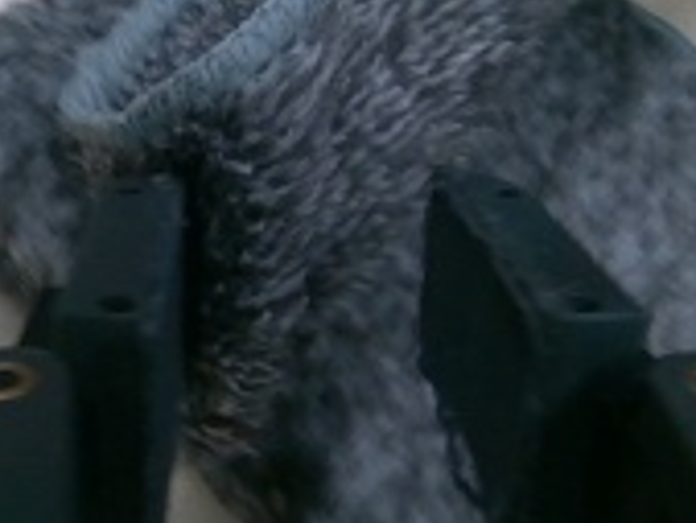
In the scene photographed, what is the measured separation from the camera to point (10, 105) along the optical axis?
0.465ft

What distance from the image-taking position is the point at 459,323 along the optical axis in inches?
3.55

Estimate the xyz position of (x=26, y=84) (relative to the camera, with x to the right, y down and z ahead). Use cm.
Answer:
(-5.5, -3.0, 14.5)

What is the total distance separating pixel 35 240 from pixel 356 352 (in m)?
0.052

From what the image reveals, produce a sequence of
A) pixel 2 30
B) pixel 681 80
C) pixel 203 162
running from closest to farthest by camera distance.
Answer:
pixel 203 162
pixel 2 30
pixel 681 80

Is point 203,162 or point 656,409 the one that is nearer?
point 656,409

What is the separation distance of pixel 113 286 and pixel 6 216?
6.2 centimetres

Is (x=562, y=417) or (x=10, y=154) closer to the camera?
(x=562, y=417)

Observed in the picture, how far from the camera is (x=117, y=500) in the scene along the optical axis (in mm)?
73

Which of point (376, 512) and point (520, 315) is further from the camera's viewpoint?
point (376, 512)

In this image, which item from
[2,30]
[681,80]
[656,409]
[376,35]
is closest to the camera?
[656,409]

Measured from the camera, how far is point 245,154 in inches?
3.72

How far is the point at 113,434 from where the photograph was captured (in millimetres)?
72

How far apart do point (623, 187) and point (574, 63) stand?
3.0 centimetres

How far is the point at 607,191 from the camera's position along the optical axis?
18.6 cm

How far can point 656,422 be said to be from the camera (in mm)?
71

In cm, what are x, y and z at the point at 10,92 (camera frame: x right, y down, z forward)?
(-5.7, -2.8, 14.3)

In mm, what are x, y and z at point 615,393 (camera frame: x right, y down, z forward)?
(21, 10, 76)

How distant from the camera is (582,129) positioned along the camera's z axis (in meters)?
0.191

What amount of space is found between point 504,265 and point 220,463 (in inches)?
2.61

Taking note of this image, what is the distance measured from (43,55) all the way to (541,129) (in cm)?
10.0

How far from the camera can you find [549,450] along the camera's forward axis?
7.7 centimetres

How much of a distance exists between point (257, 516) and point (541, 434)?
0.069 m
